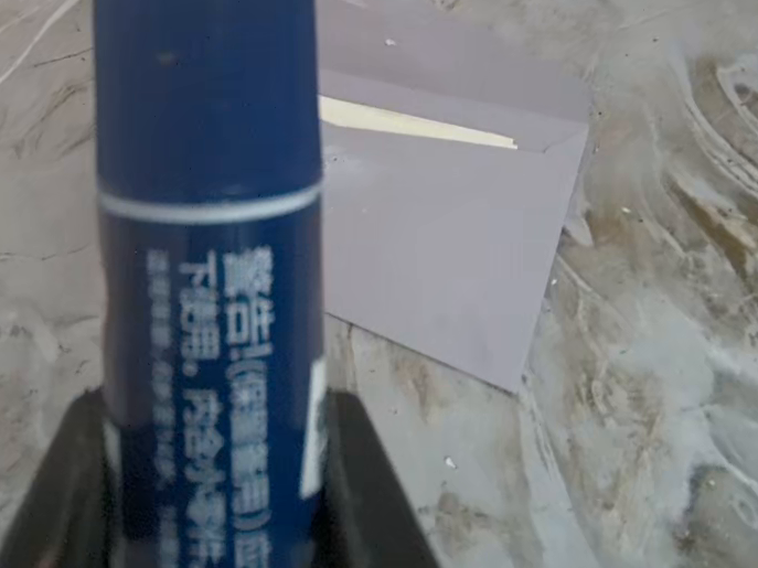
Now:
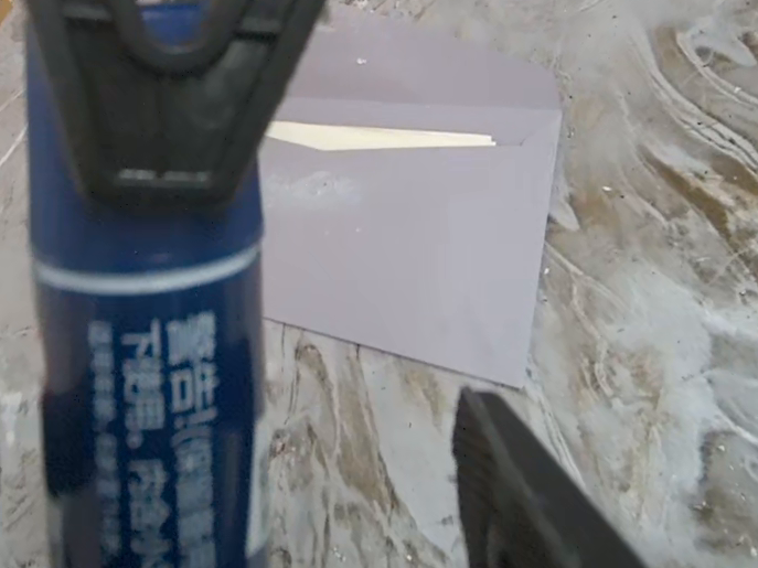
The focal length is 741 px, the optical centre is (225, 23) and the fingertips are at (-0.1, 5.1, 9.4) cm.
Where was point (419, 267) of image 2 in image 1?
[424, 257]
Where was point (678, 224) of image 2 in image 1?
[694, 257]
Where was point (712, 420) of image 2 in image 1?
[705, 454]
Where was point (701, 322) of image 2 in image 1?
[706, 357]
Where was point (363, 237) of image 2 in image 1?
[371, 219]
